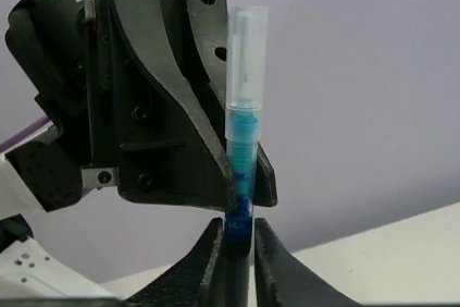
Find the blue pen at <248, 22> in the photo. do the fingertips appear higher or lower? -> lower
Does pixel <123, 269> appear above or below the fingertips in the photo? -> below
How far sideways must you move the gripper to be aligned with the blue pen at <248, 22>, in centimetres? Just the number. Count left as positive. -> -0.3
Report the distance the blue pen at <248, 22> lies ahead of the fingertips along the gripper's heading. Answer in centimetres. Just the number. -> 2.6
